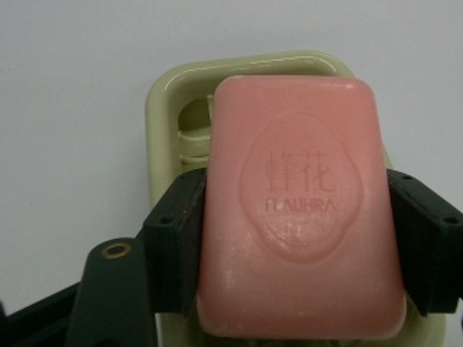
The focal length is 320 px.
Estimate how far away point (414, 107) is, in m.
0.16
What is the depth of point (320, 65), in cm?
13.4
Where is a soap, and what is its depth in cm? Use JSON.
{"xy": [300, 276], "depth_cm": 6.9}
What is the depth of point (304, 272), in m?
0.07
